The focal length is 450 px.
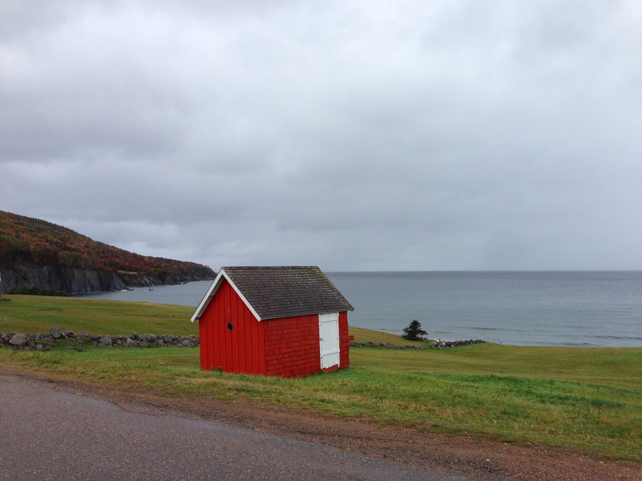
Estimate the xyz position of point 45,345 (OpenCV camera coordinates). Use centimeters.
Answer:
(-1508, 580, 2477)

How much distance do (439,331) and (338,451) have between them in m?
67.5

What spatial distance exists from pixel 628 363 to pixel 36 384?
36871mm

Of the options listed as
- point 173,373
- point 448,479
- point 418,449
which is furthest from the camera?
point 173,373

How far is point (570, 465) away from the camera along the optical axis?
7448mm

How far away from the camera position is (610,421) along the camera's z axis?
12358 mm

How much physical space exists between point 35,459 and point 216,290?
14.8 m

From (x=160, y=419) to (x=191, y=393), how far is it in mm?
2929

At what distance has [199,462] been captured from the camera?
711 centimetres

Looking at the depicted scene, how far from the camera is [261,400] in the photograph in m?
11.9

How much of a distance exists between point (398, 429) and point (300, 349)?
13.0 m

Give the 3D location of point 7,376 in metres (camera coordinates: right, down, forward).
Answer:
(-10.00, 4.36, 14.40)

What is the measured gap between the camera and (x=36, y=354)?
20.0m

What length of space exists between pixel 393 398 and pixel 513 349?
3734 cm

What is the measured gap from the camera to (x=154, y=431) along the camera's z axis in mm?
8621

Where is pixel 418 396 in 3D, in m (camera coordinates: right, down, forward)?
(3.07, 4.96, 14.30)

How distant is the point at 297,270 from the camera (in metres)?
26.0

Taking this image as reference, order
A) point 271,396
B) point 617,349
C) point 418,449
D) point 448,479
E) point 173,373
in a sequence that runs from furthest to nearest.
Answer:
point 617,349 → point 173,373 → point 271,396 → point 418,449 → point 448,479

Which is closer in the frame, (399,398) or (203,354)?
(399,398)

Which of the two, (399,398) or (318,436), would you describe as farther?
(399,398)

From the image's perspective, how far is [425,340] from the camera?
2176 inches

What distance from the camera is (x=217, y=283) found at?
21762 millimetres

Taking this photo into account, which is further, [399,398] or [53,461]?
[399,398]
